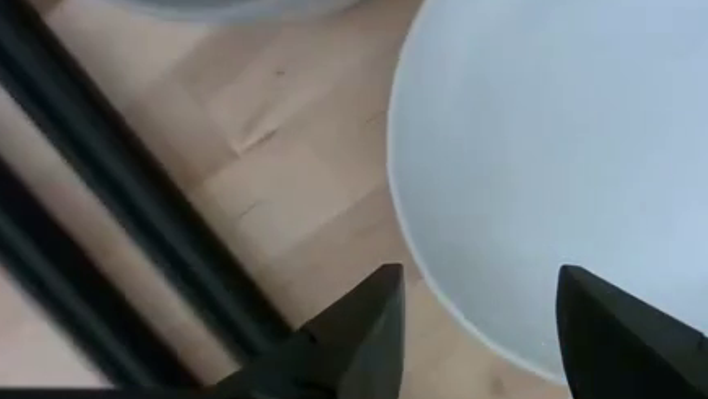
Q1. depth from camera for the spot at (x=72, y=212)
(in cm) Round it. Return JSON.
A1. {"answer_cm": 25}

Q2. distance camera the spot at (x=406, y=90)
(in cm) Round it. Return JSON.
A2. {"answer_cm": 20}

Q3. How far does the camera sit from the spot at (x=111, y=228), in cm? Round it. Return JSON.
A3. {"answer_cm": 25}

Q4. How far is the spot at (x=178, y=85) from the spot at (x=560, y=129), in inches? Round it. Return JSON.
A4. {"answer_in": 6}

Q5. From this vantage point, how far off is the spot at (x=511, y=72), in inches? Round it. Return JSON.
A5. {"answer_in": 8}

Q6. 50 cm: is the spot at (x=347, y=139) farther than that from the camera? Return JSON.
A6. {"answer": false}

